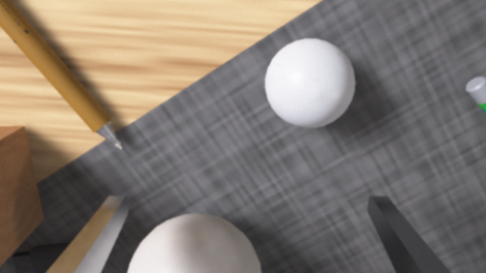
The lateral move that lines the hand up with the pen at column 41, row 55 is 0.097 metres left.
In this image, the depth of the ball at column 309, row 83 is roughly 0.152 metres.
Projected onto the approach axis, the distance from the fingertips to the plug comes to 0.040 metres.
Compared with the jaws, the plug is off to the left.
Relative to the gripper, the ball at column 309, row 83 is on the right.
Using the gripper's own axes, the move from the fingertips to the point at column 220, row 17 is 0.013 metres left, 0.070 metres up and 0.053 metres forward.
For alignment with the point at column 283, row 145, the direction of travel is right.
